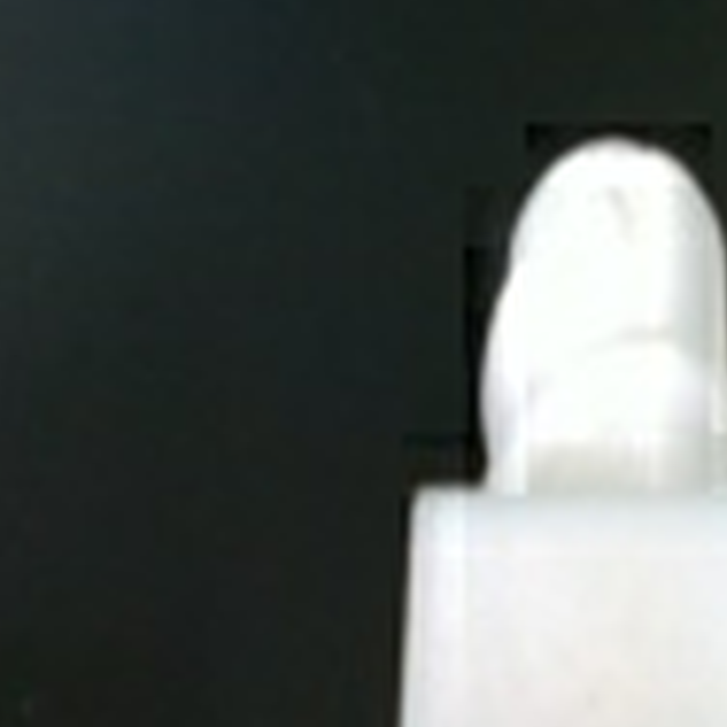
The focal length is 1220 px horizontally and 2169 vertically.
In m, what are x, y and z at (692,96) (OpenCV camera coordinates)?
(0.039, -0.018, 0.142)

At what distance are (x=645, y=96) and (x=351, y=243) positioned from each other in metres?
0.036

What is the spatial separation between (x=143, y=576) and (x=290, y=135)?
3.7 cm

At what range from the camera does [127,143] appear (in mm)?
154

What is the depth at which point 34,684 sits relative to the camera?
0.415 feet

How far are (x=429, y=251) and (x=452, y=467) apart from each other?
0.018 meters

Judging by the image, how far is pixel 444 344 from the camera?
0.441 feet

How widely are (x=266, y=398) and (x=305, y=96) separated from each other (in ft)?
0.087

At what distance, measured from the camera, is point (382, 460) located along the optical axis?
0.130m

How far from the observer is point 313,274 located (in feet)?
0.463

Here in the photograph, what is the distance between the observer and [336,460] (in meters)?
0.131

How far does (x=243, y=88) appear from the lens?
6.07 inches

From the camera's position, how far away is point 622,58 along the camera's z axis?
146 mm

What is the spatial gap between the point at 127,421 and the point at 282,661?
2.6 cm

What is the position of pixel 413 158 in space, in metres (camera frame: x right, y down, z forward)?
(0.006, -0.014, 0.146)

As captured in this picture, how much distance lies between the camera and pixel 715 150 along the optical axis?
5.45 inches

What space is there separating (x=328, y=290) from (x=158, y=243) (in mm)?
21

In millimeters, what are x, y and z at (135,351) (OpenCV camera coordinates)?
(-25, -1, 141)
